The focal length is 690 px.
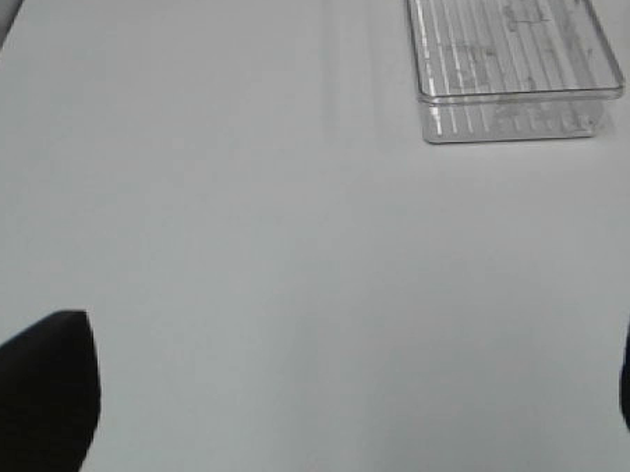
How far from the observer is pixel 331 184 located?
1.483ft

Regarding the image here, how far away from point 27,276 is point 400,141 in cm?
24.9

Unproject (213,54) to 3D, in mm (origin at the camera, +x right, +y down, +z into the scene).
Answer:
(-79, -141, 533)

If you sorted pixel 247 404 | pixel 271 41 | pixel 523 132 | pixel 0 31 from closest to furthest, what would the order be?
pixel 247 404 → pixel 523 132 → pixel 271 41 → pixel 0 31

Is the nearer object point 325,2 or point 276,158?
point 276,158

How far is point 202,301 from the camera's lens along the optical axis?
0.407m

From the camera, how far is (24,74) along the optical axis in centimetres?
53.2

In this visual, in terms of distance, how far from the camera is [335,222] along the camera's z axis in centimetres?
43.4

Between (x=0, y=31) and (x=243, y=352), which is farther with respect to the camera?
(x=0, y=31)

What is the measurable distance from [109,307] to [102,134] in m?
0.142

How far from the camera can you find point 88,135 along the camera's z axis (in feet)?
1.610

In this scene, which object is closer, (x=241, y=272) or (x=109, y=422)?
(x=109, y=422)

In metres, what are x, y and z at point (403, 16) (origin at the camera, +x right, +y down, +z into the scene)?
(0.072, -0.181, 0.549)

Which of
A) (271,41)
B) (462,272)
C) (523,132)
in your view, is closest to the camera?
(462,272)

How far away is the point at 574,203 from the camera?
0.431 metres

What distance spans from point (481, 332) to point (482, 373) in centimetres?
2.4

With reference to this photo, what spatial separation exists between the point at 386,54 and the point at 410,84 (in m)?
0.037

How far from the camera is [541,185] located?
1.445 feet

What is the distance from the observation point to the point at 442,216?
0.432m

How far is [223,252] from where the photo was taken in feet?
1.397

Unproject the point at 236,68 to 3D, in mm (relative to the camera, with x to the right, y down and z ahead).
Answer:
(-60, -128, 522)

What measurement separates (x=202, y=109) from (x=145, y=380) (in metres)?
0.205

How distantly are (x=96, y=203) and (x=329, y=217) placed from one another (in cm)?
15.0
